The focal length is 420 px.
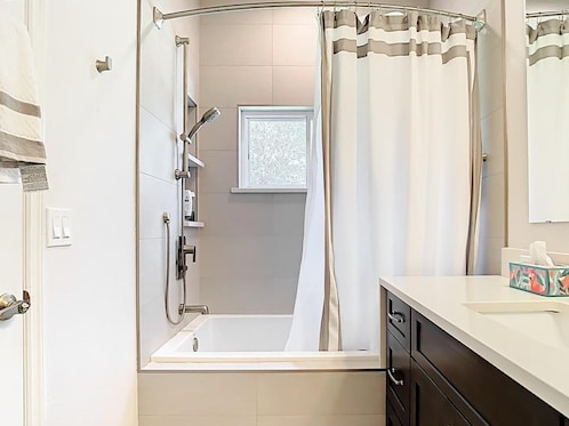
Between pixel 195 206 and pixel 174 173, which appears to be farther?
pixel 195 206

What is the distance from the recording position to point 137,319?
6.16 ft

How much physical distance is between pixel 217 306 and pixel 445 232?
5.47 feet

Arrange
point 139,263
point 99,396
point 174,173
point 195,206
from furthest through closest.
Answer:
1. point 195,206
2. point 174,173
3. point 139,263
4. point 99,396

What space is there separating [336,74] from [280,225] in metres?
1.26

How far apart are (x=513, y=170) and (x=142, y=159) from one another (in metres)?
1.64

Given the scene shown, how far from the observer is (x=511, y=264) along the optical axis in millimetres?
1512

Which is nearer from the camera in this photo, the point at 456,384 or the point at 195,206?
the point at 456,384

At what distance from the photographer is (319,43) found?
2.04 metres

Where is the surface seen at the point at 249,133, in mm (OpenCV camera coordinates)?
(-247, -576, 3122)

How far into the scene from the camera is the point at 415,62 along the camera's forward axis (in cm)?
199

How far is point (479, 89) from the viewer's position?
2.07m

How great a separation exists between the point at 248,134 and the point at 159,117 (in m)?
1.00

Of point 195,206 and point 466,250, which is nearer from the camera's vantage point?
point 466,250

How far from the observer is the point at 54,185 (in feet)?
4.23

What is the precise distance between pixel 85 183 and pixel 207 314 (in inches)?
61.5

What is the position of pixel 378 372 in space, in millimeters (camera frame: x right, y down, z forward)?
(407, 690, 1781)

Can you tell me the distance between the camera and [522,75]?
1.74 meters

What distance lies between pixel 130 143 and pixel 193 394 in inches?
43.7

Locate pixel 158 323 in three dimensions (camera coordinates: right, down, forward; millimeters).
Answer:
(-619, 548, 2112)

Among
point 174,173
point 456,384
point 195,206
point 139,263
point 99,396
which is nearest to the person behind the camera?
point 456,384

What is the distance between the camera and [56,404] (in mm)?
1265

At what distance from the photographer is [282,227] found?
2983 millimetres
